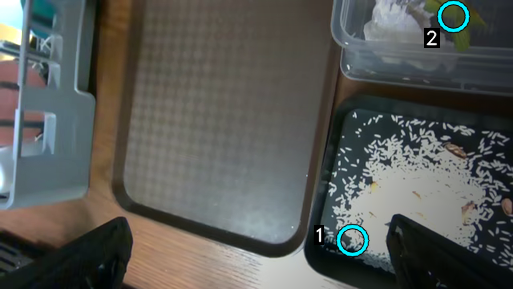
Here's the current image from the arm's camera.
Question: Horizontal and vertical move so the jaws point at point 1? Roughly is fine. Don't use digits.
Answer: Eleven centimetres right / fifteen centimetres down.

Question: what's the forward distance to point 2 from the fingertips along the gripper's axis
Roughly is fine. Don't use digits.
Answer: Eleven centimetres.

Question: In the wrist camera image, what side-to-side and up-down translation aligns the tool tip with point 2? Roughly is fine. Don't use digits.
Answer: Twelve centimetres right / eight centimetres up.

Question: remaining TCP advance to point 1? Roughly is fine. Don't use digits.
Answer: Fifteen centimetres.

